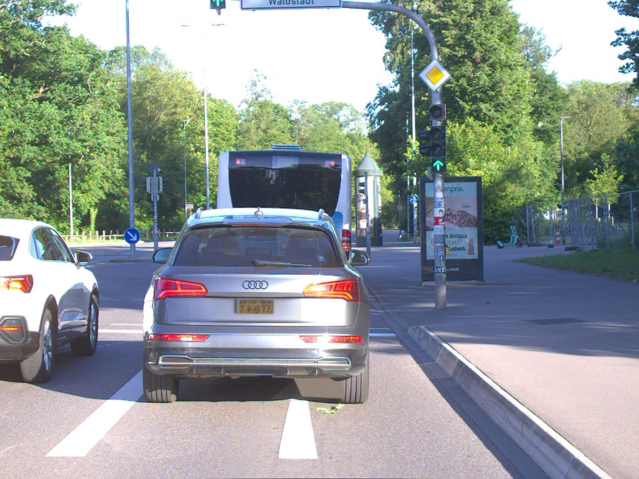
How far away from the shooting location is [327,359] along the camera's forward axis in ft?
34.0

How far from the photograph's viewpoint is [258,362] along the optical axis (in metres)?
10.3

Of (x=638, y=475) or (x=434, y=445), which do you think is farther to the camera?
(x=434, y=445)

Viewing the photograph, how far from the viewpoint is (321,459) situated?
8.90 m

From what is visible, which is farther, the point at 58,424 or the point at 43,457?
the point at 58,424

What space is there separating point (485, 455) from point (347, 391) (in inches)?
83.6

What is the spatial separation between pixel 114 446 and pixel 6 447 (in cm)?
72

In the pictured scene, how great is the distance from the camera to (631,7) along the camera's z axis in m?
39.8

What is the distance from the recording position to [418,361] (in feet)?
50.3

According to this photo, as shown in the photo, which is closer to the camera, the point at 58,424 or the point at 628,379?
the point at 58,424

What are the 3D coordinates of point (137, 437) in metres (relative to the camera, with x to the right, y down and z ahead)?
(-1.28, 1.39, 9.64)

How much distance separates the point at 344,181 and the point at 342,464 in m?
15.9

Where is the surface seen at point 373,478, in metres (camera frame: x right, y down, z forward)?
(0.32, 1.42, 8.18)

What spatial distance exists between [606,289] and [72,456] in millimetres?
18377

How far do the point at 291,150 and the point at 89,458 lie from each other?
1568 cm

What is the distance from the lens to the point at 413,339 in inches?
716

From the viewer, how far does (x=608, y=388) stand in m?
11.1

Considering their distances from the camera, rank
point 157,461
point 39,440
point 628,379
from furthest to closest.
1. point 628,379
2. point 39,440
3. point 157,461

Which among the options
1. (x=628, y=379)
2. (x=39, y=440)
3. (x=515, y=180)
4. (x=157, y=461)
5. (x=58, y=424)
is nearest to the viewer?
(x=157, y=461)

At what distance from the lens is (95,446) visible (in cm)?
925

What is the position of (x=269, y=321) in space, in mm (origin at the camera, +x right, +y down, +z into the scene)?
(-378, 623, 10414)

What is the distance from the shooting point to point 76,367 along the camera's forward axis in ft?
47.1

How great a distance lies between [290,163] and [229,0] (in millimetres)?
3372
